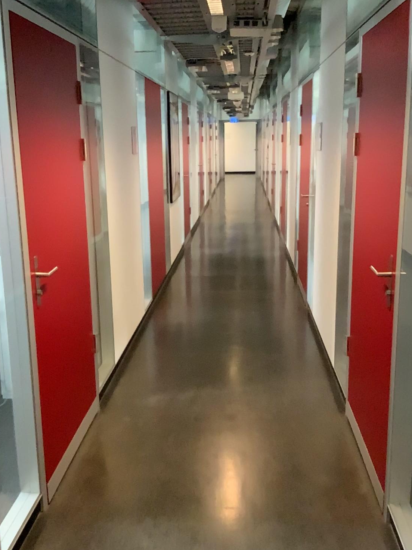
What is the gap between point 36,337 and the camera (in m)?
2.57

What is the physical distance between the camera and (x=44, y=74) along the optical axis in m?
2.67

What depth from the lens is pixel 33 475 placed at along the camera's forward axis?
104 inches

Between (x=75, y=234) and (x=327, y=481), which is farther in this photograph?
(x=75, y=234)

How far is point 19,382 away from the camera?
2492 mm

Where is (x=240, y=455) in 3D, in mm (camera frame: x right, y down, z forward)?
(179, 936, 3127)

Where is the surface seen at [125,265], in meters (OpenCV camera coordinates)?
(-0.62, -0.08, 4.58)

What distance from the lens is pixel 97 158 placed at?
3.63m

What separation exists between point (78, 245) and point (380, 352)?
168cm

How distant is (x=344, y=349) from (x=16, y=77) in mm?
2281

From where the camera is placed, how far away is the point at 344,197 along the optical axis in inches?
144

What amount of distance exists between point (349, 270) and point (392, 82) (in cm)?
128

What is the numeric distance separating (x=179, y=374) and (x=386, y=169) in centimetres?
220

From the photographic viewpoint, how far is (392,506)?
2.52 m

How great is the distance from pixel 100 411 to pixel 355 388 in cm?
153

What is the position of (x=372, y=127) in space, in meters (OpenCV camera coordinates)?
(0.74, -0.65, 2.67)

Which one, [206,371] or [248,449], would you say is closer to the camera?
[248,449]

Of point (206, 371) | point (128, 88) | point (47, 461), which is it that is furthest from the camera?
point (128, 88)

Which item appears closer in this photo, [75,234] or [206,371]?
[75,234]

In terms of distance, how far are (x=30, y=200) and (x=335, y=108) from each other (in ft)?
7.07

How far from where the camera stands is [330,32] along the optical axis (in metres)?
3.85

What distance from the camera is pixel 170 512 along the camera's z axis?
2671 millimetres

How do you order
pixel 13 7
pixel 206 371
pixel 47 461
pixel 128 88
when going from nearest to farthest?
pixel 13 7
pixel 47 461
pixel 206 371
pixel 128 88
